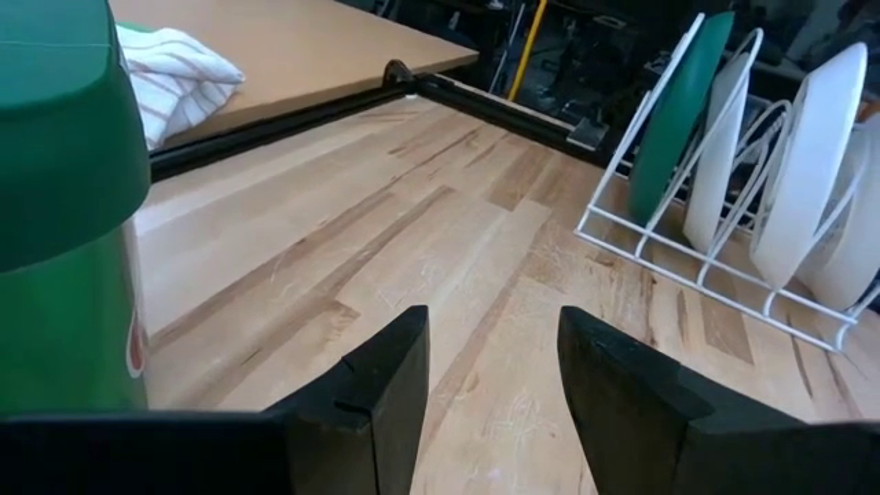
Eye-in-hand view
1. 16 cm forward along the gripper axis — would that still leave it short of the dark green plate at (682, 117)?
yes
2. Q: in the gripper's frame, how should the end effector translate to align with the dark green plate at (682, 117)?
right 22.9 cm, up 3.1 cm
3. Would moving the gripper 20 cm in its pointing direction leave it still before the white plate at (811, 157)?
yes
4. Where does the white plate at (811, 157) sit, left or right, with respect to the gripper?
right
